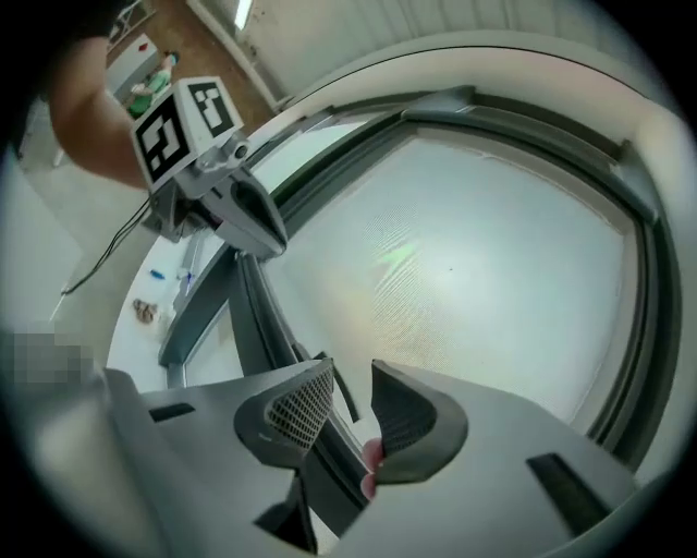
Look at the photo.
Input: Has the bar at (261, 316) got more than 41 centimeters of space between it and the camera? Answer yes or no.
Output: No
Input: How distant is the bar at (261, 316) from pixel (276, 280), in cm?
Output: Around 14.6 centimeters, point to point.
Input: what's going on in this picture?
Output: a fisheye view from a gripper shows its two open jaws in front of a dark-framed pale panel, with another hand-held gripper off to the left.
Input: Between pixel (276, 280) and pixel (419, 265), which is at greater depth?
Output: The farther one is pixel (276, 280).
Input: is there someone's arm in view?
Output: yes, at the upper left
Input: Is pixel (411, 231) less than 20 centimeters out from the lens? Answer yes or no.
Output: No
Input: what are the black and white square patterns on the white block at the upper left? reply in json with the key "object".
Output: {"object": "fiducial markers"}
